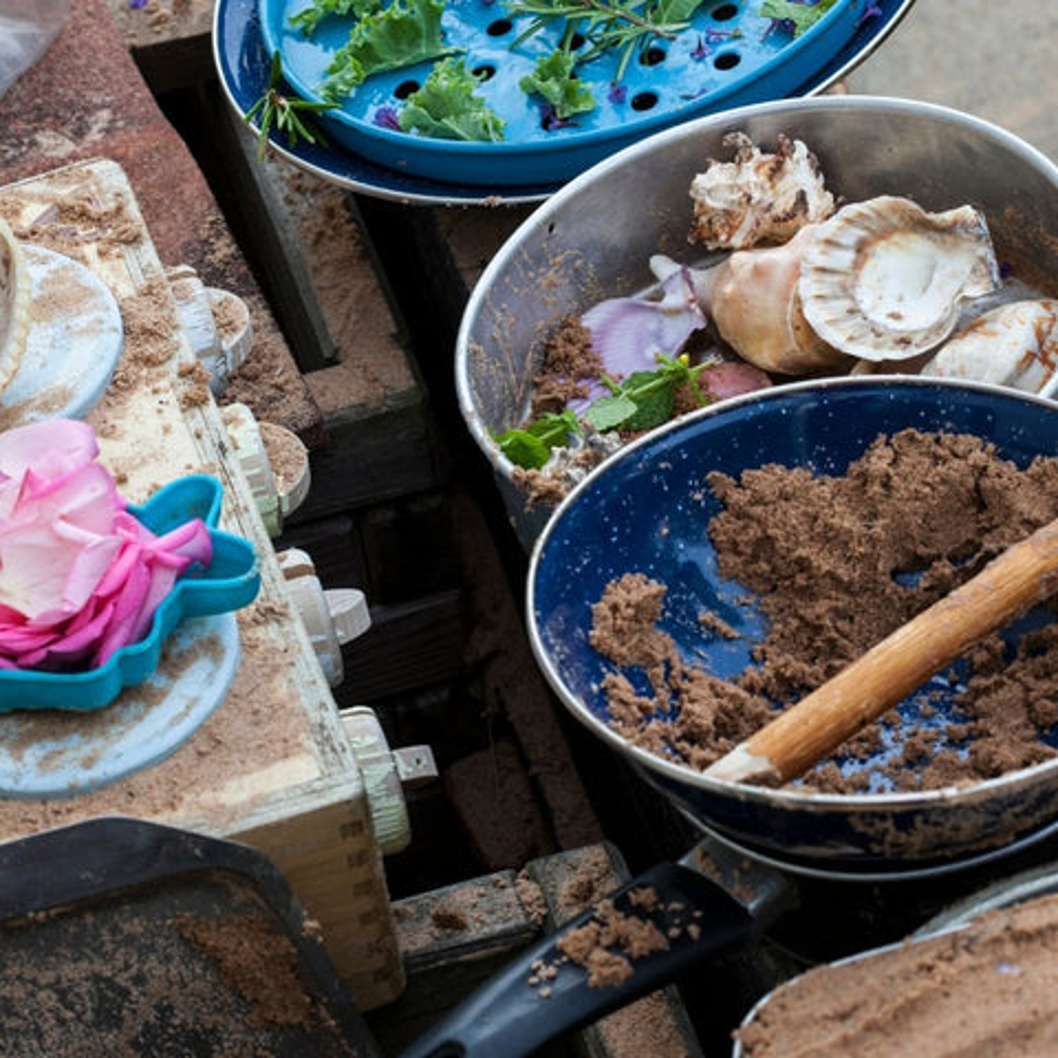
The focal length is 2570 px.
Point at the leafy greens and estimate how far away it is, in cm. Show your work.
Position in the image: (450, 106)
Edge pixels: (411, 95), (503, 124)
Apparent size = sqrt((503 - 411)^2 + (124 - 95)^2) = 96 px
True size ≈ 4.7 cm
Depth = focal length * true size / apparent size = 2570 * 4.7 / 96 = 125.8 cm
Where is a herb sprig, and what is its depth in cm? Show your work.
Position in the image: (607, 411)
Edge pixels: (503, 452), (713, 364)
Apparent size = sqrt((713 - 503)^2 + (452 - 364)^2) = 228 px
True size ≈ 10.1 cm
Depth = focal length * true size / apparent size = 2570 * 10.1 / 228 = 113.8 cm
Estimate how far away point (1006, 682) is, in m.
1.00
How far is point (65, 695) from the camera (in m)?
0.96
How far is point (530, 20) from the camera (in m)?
1.32
